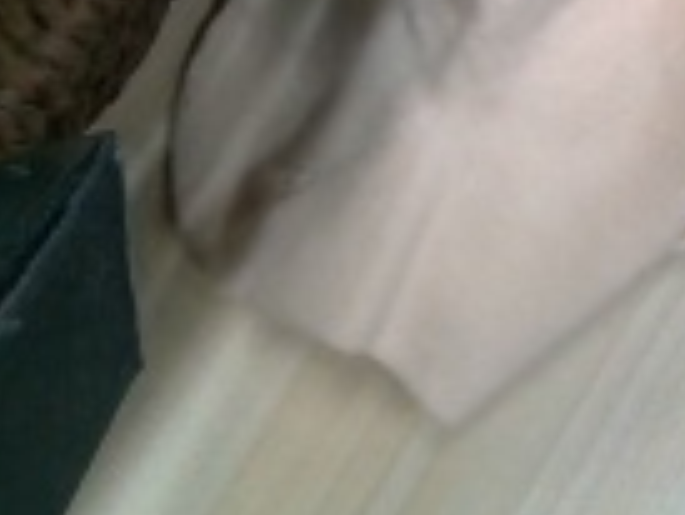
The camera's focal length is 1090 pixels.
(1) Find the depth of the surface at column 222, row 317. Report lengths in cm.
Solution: I'd estimate 19.0 cm.
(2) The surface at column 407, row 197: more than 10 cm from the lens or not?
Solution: Yes
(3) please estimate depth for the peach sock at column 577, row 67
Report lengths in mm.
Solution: The camera is 171 mm from the peach sock at column 577, row 67.
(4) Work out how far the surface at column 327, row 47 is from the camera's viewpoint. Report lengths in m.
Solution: It's roughly 0.184 m from the lens.
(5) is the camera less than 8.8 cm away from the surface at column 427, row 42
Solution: No
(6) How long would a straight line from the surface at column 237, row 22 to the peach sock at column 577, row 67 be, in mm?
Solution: Close to 60 mm.
